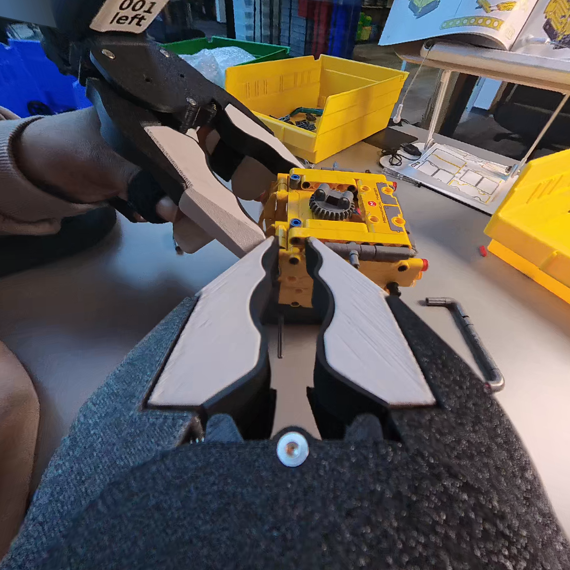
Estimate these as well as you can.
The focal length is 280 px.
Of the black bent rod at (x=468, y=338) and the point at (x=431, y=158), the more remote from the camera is the point at (x=431, y=158).
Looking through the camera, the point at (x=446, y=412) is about 6.2 cm away.
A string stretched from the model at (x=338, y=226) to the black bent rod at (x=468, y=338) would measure 16.8 cm.
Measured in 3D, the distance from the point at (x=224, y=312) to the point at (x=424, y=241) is 30.7 cm.
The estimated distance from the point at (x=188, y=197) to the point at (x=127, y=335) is 14.5 cm.
